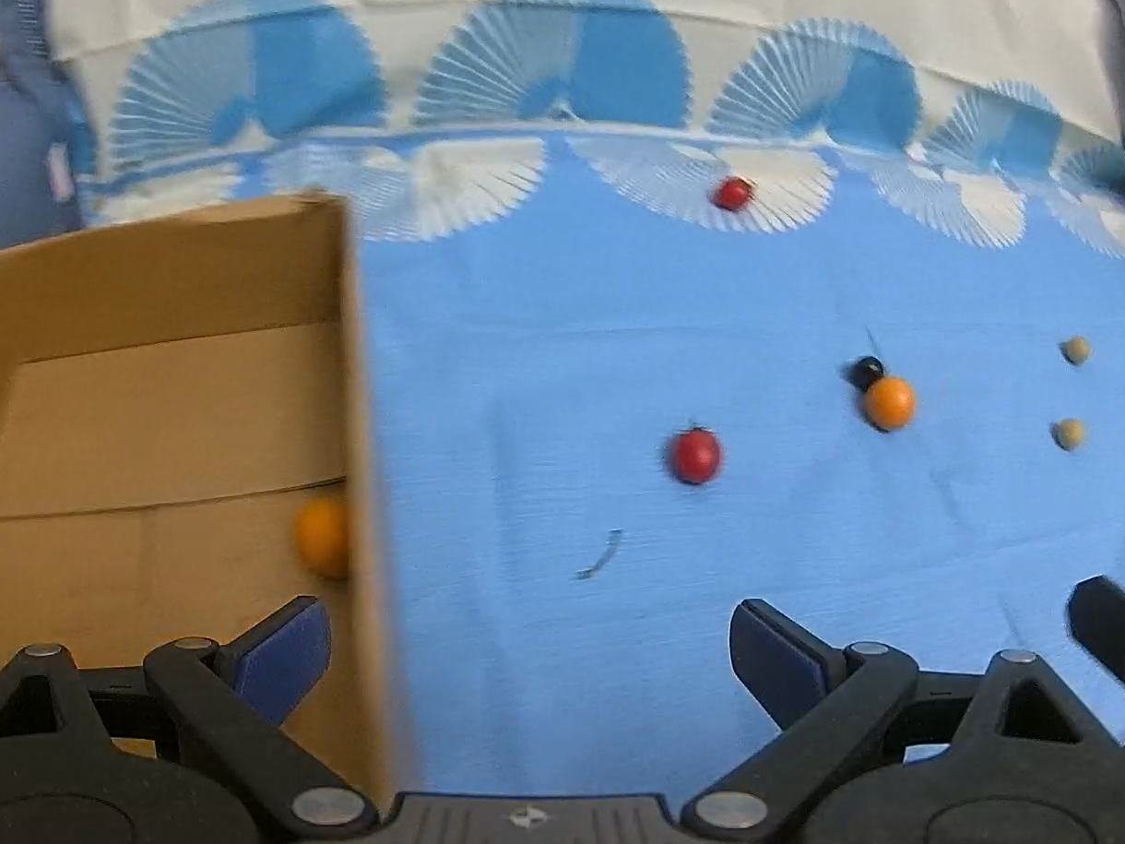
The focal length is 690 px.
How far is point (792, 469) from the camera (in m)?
0.43
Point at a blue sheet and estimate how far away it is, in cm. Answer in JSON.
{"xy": [540, 351], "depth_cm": 47.9}
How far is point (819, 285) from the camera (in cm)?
53.9
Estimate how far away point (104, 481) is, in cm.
36.2
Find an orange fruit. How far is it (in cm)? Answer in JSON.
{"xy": [325, 542], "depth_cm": 32.7}
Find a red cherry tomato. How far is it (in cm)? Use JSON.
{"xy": [693, 451], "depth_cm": 41.7}
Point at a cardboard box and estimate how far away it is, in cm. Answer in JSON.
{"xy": [115, 418], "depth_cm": 38.8}
